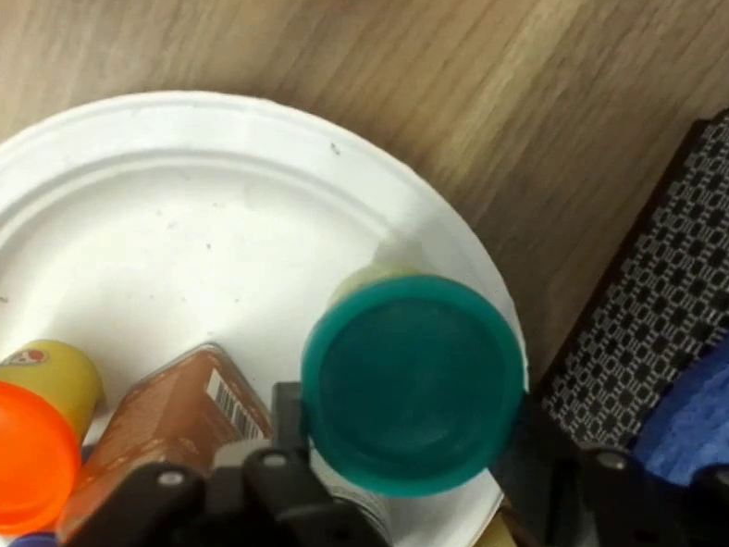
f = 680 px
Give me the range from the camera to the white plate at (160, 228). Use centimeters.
Depth: 22.7 cm.

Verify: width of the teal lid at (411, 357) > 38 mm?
yes

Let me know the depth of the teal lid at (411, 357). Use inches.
It's about 6.1 in away.

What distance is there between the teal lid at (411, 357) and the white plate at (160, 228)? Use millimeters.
That's roughly 108 mm.

